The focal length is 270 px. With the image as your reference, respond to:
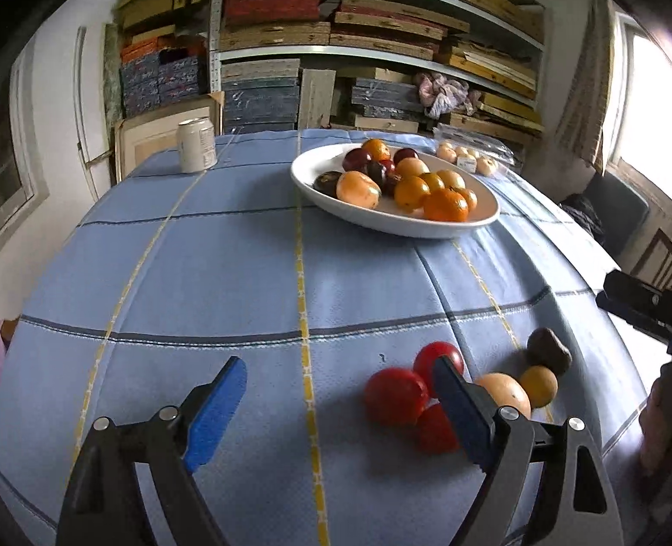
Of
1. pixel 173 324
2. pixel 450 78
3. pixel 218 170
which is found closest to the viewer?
pixel 173 324

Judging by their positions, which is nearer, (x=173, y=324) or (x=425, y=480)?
(x=425, y=480)

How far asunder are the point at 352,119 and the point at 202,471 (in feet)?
4.841

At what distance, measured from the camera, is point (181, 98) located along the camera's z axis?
100.6 centimetres

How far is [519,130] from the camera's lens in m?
1.140

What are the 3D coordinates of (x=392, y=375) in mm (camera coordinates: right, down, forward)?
(28, 50, 121)

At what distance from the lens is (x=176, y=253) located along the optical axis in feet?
0.713

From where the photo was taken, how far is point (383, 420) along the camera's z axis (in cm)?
11.4

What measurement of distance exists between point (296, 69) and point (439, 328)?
4.504 feet

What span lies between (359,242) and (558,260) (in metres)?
0.271

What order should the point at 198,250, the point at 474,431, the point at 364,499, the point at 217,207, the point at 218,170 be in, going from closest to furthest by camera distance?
the point at 474,431, the point at 364,499, the point at 198,250, the point at 217,207, the point at 218,170

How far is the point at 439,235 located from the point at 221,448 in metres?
0.229

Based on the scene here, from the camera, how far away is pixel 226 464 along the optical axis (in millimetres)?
99

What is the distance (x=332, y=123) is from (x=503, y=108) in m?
1.002

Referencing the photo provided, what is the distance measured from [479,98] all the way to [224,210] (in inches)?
59.51

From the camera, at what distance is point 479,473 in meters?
0.097

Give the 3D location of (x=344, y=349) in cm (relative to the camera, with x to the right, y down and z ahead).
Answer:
(0.5, 4.7, 15.9)

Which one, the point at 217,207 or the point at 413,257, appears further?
the point at 217,207

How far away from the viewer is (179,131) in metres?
0.320

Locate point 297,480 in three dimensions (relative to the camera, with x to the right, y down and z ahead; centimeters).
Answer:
(-1.9, 9.9, 9.8)

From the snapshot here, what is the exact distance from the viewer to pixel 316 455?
0.109 m

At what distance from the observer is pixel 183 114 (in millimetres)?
960
